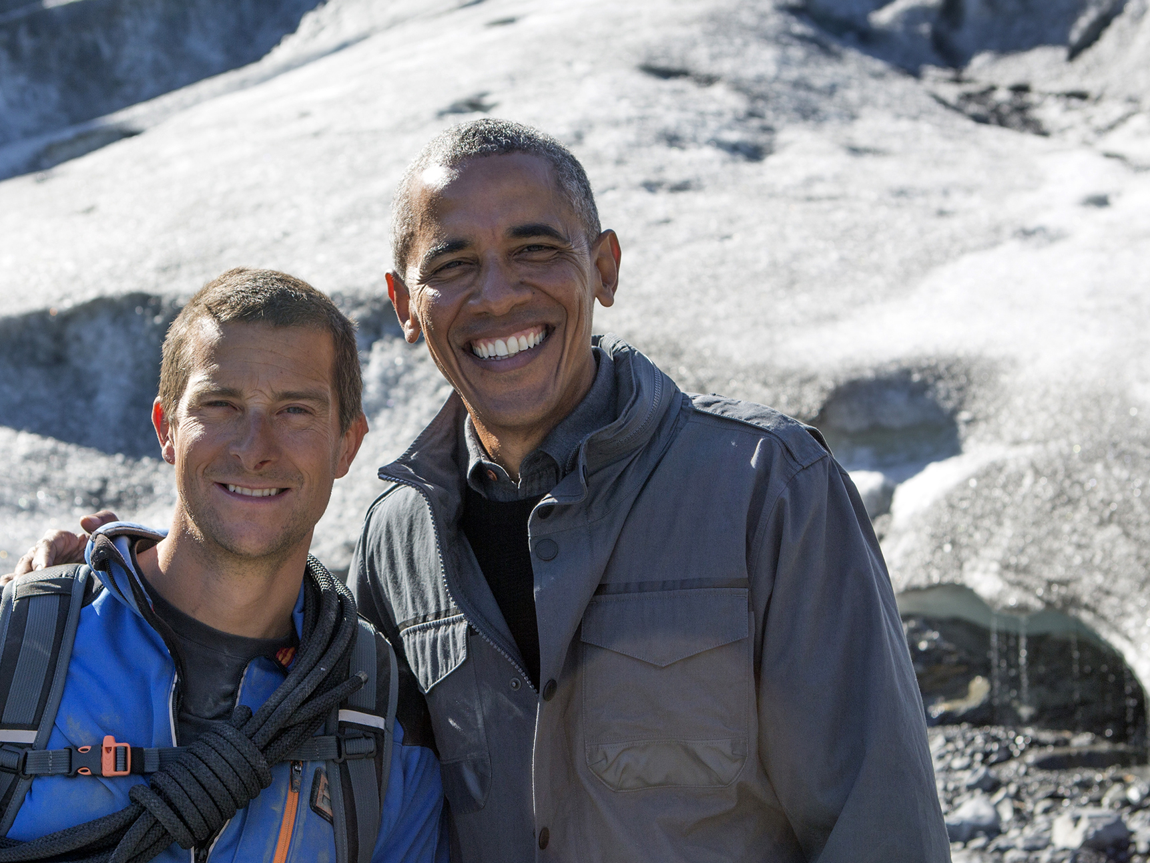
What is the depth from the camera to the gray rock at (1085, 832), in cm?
571.9
